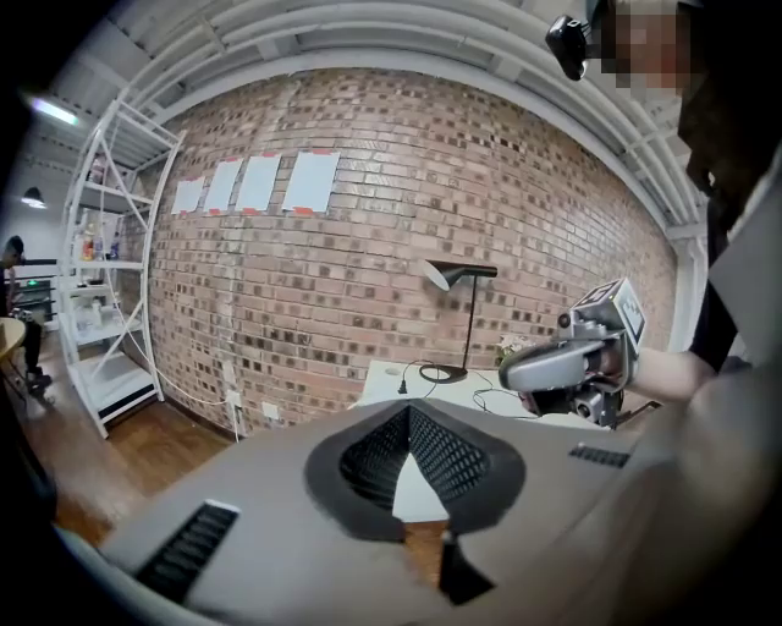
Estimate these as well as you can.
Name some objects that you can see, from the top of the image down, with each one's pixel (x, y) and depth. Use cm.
- white paper sheet: [258, 182], 63.6 cm
- white paper sheet: [309, 187], 66.8 cm
- black desk lamp: [445, 275], 60.7 cm
- white wall socket: [270, 411], 74.8 cm

